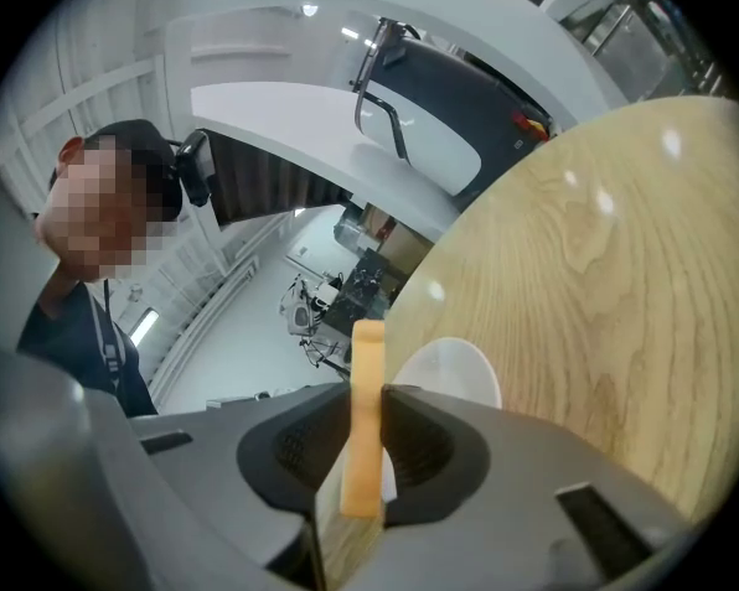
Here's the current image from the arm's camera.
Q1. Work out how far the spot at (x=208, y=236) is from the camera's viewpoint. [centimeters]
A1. approx. 174.1 cm

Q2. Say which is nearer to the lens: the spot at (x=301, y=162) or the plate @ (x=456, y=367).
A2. the plate @ (x=456, y=367)

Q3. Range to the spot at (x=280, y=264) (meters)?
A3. approx. 3.430 m

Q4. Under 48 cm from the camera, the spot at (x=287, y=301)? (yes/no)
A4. no

